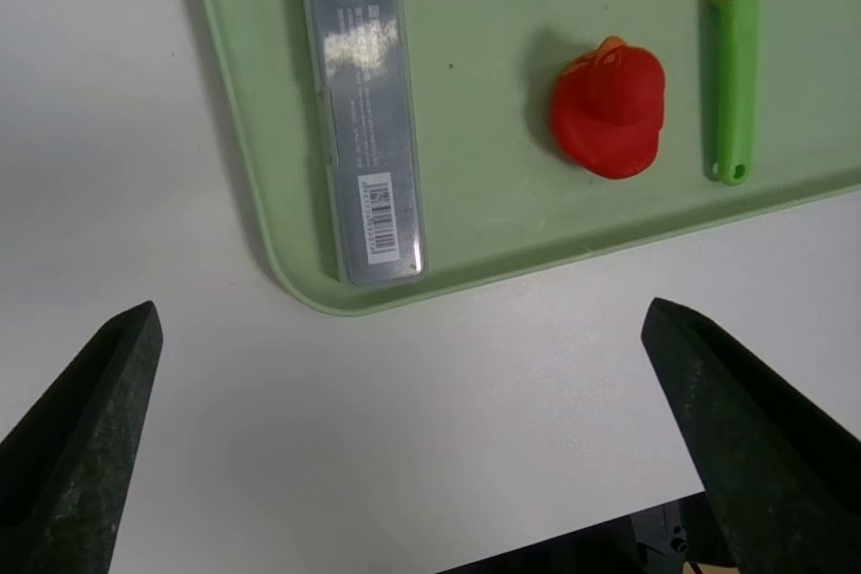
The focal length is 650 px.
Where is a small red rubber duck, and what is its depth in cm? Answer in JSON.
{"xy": [607, 93], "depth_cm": 23.6}
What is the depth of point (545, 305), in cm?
29.1
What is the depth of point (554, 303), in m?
0.291
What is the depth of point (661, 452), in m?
0.323
